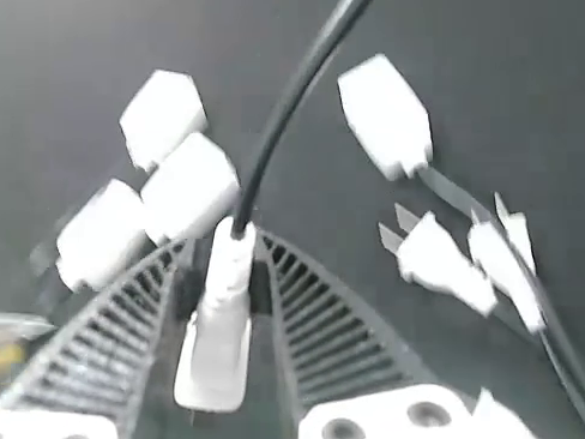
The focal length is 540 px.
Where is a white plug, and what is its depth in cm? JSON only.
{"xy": [215, 346], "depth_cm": 12.0}
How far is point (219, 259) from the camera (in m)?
0.116
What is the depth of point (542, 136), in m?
0.259
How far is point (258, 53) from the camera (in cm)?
35.5
